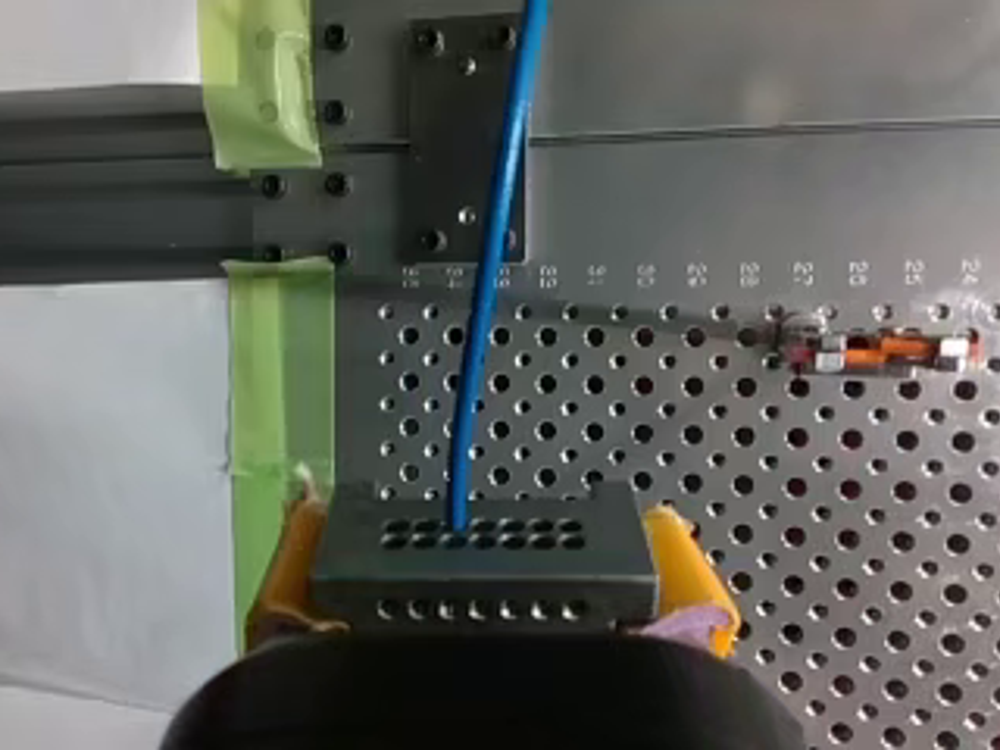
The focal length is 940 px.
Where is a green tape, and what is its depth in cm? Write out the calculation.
Position in the image: (257, 67)
Edge pixels: (205, 89), (311, 80)
Size in pixels = √((311 − 205)² + (89 − 80)²) = 106 px
Real size ≈ 4.6 cm
Distance from the camera = focal length × real size ÷ size in pixels = 940 × 4.6 ÷ 106 = 40.8 cm
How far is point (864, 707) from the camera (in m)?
0.385
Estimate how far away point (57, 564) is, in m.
0.458
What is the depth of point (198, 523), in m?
0.437
